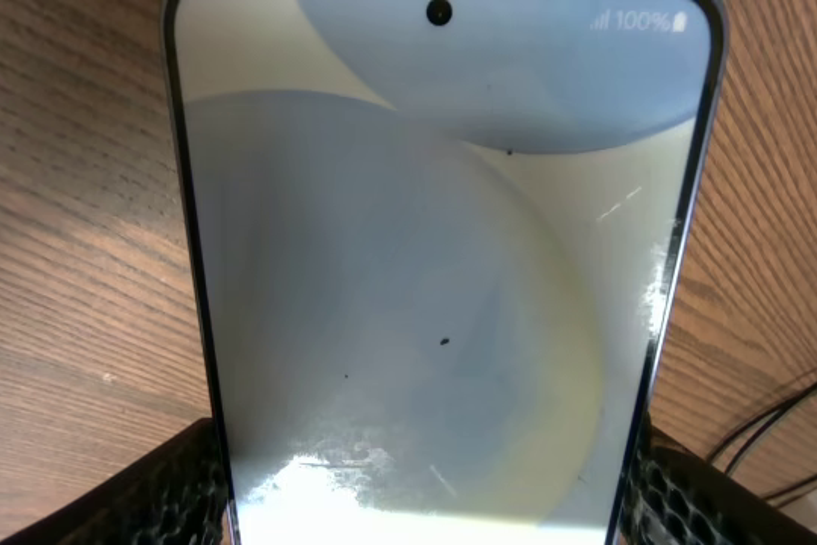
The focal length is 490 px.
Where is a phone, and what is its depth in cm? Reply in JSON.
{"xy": [441, 150], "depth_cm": 6.6}
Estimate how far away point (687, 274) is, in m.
0.23
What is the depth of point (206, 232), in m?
0.07
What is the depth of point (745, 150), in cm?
19.0
